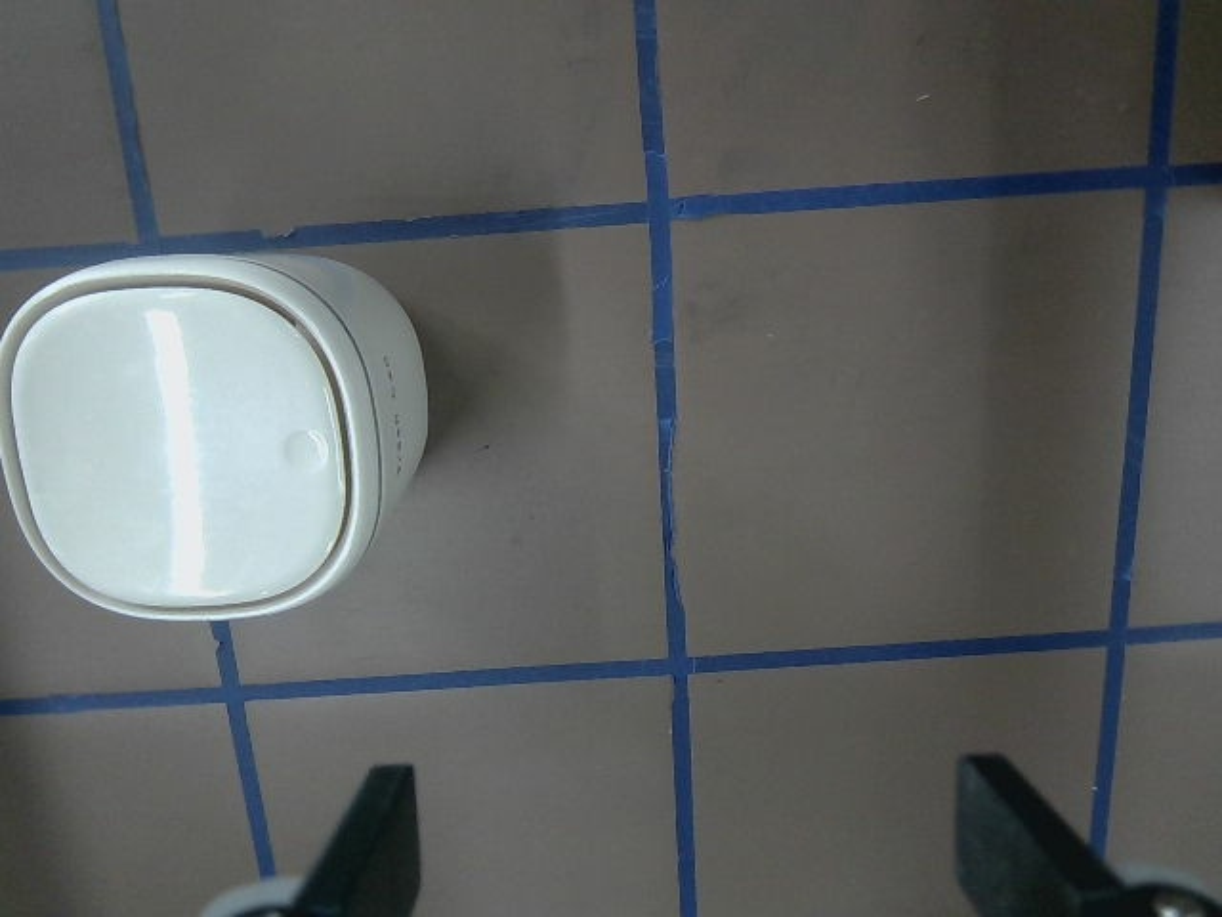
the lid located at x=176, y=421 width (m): 0.110
